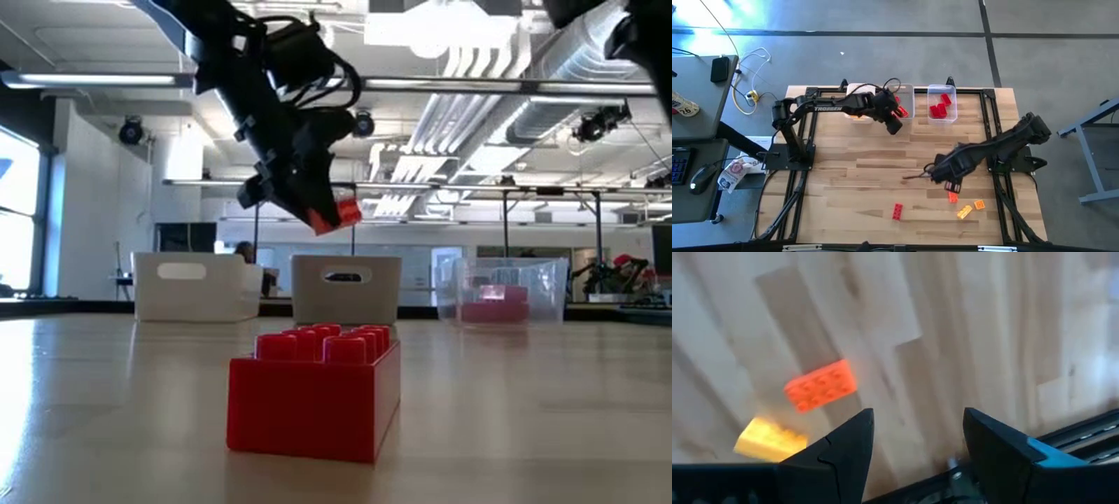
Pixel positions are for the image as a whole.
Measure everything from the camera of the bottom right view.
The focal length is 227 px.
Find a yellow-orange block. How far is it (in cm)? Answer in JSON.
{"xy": [771, 440], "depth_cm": 24.0}
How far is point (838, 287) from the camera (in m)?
0.210
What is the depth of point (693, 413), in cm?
23.3
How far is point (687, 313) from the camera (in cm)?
19.7
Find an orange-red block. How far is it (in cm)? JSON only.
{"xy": [821, 386], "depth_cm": 22.3}
